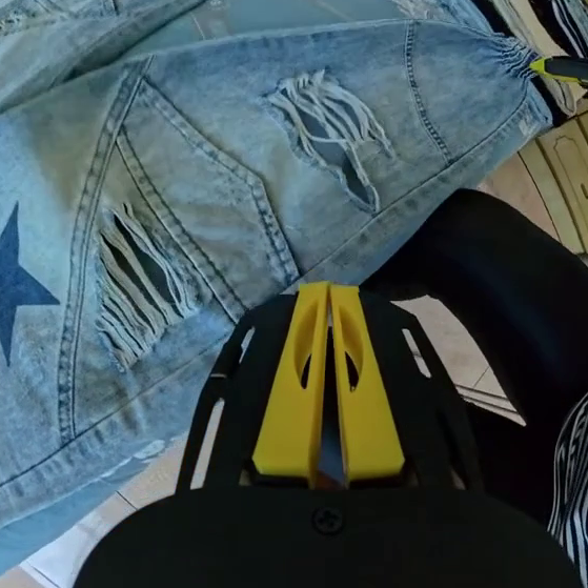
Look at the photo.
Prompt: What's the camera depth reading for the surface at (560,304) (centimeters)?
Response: 27.4

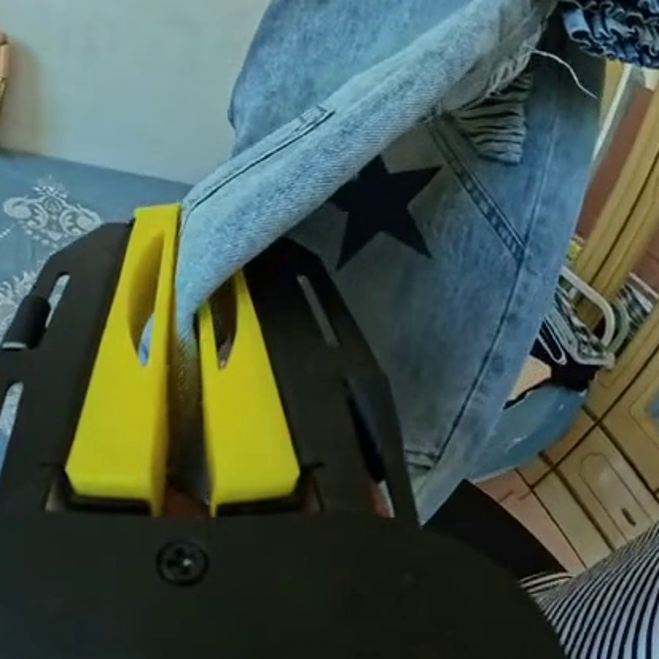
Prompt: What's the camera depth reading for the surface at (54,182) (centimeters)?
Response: 114.0

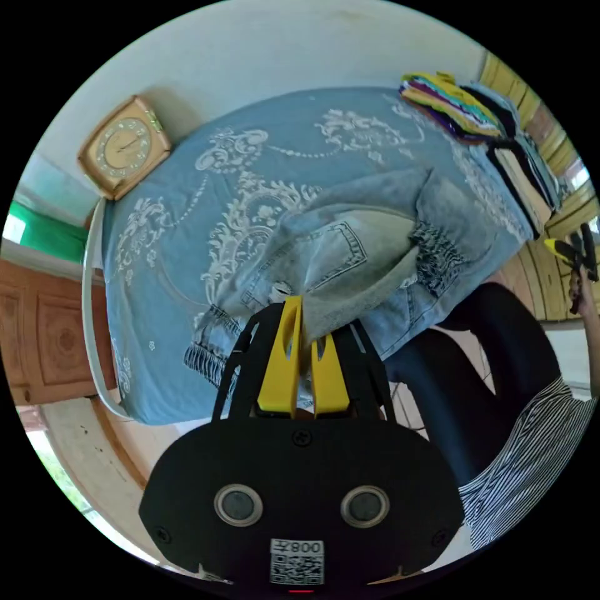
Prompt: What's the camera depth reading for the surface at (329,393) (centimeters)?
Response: 6.6

